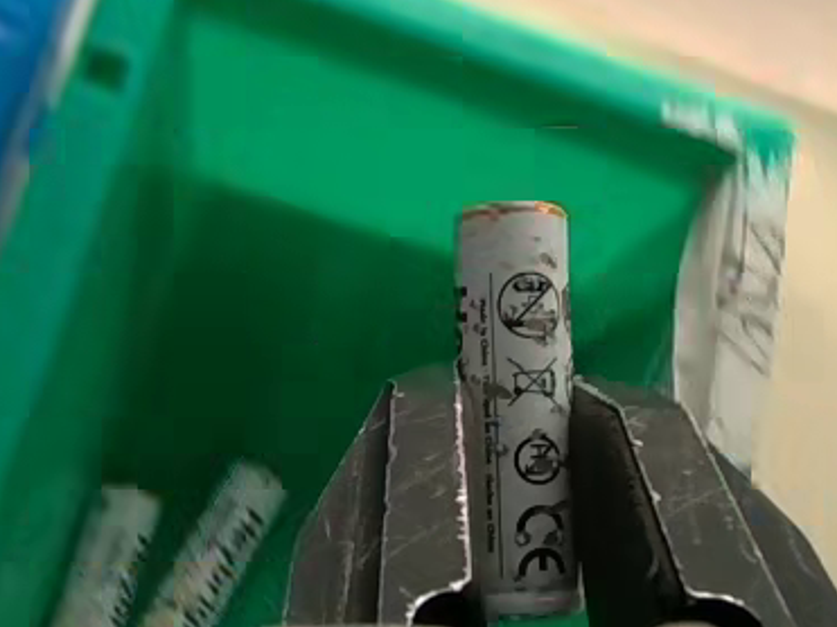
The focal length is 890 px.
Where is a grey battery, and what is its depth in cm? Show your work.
Position in the image: (179, 623)
Edges: (176, 562), (231, 593)
Size in pixels = √((231 − 176)² + (593 − 562)²) = 63 px
True size ≈ 1.4 cm
Distance = focal length × true size ÷ size in pixels = 890 × 1.4 ÷ 63 = 19.8 cm
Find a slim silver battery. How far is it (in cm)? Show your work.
Position in the image: (515, 323)
Edges: (509, 204), (524, 614)
Size in pixels = √((524 − 509)² + (614 − 204)²) = 410 px
True size ≈ 4.7 cm
Distance = focal length × true size ÷ size in pixels = 890 × 4.7 ÷ 410 = 10.2 cm
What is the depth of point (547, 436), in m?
0.099
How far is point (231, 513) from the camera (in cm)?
20.0
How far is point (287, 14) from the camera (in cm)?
14.7
